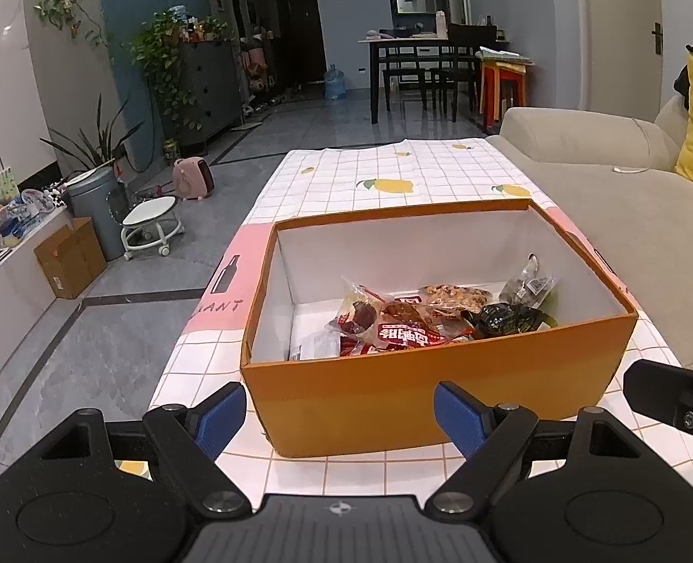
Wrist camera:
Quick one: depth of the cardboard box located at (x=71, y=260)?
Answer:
1.309 meters.
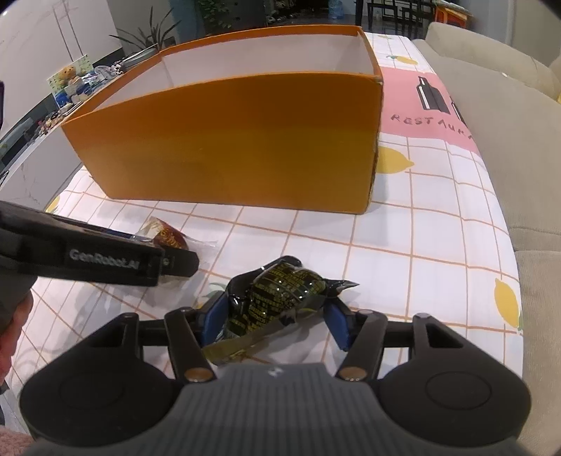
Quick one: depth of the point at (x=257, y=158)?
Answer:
0.181 meters.
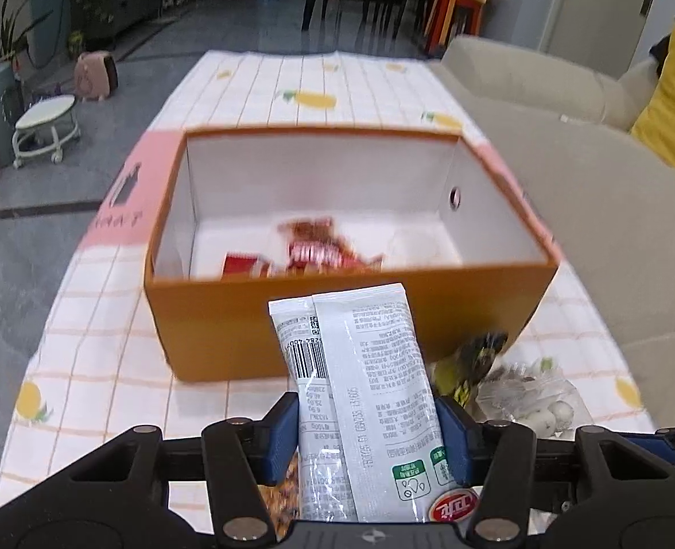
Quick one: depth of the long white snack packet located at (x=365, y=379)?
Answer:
0.144 meters.
